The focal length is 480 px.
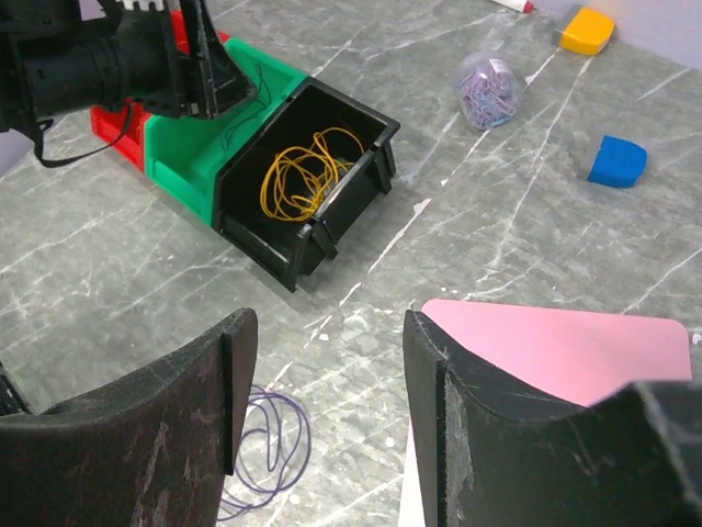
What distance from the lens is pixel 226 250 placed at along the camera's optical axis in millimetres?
517

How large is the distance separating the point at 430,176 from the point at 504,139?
0.282 ft

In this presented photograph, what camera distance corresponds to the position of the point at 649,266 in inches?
16.47

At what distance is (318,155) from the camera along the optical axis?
515 millimetres

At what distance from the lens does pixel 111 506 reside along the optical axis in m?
0.061

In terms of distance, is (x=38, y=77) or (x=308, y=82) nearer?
(x=38, y=77)

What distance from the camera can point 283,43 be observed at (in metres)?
0.624

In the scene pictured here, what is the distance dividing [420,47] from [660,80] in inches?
10.23

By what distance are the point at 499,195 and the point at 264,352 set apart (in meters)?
0.279

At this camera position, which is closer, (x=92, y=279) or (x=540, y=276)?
(x=540, y=276)

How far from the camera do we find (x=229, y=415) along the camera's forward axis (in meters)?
0.113

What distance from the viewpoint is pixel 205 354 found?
0.101 meters

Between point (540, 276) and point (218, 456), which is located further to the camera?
point (540, 276)

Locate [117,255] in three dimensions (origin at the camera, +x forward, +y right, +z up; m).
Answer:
(0.547, -0.270, 0.009)

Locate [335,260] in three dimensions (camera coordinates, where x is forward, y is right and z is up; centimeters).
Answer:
(48.6, -1.6, 0.3)

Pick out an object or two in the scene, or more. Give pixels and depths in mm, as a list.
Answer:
- pink clipboard (566, 346): 405 mm
- yellow block (588, 29): 504 mm
- blue block (618, 161): 439 mm

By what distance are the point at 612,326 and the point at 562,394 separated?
0.241 ft

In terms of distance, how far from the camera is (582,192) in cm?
45.8
